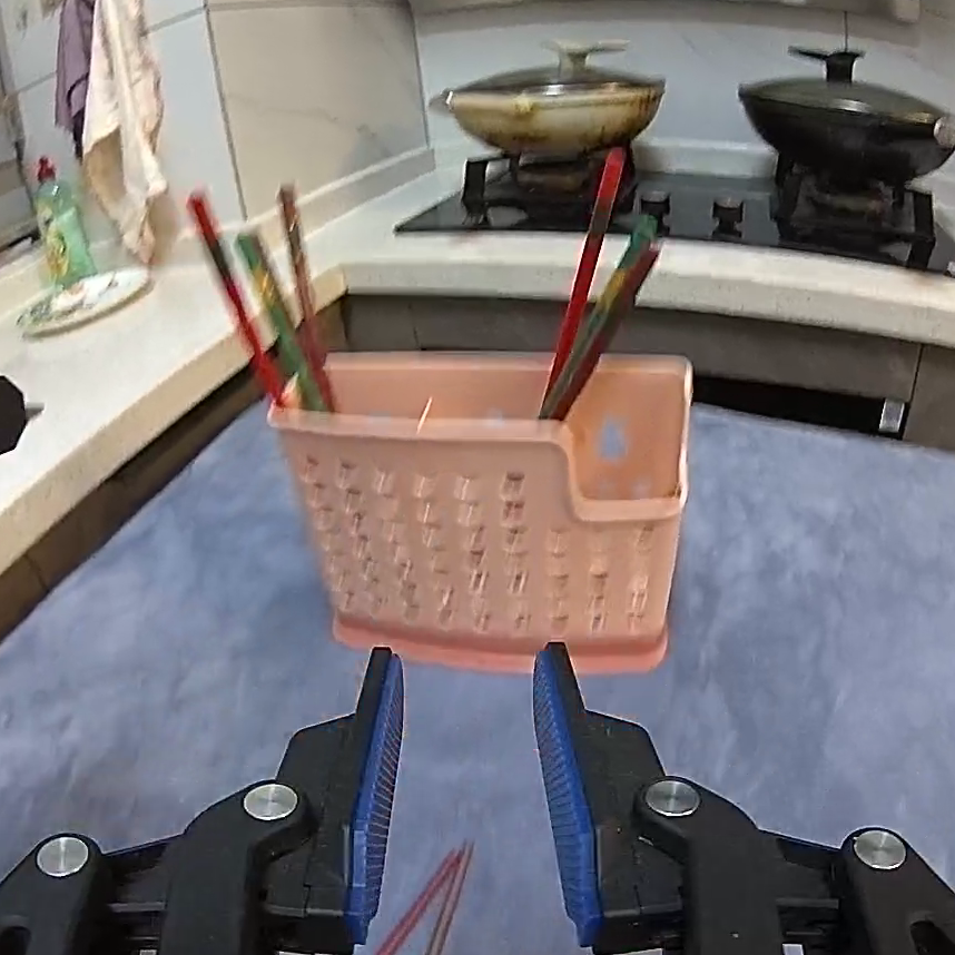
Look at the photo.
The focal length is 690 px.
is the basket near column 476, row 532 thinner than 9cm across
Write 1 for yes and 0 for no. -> 0
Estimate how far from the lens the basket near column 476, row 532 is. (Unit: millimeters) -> Roughly 309mm.
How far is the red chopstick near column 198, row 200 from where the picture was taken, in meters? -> Its depth is about 0.250m.
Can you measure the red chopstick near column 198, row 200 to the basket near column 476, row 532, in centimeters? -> Looks like 18.9cm.
